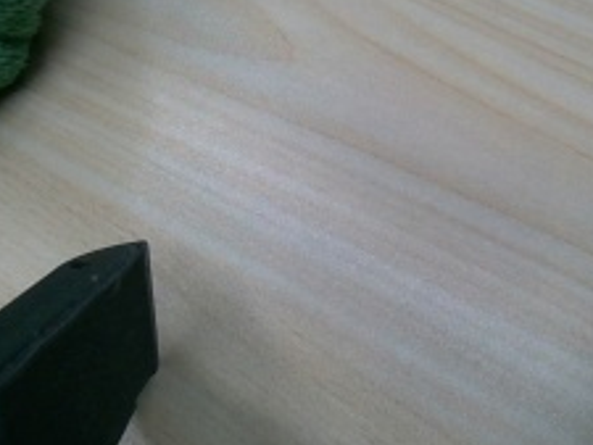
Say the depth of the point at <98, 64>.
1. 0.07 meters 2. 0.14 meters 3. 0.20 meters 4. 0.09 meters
2
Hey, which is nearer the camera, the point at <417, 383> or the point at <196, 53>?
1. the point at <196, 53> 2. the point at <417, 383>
2
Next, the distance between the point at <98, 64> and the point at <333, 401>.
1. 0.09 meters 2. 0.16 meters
1
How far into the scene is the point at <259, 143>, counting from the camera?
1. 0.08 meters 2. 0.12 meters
2
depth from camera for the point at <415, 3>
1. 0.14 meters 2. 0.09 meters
1
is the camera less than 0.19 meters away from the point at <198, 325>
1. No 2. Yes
2
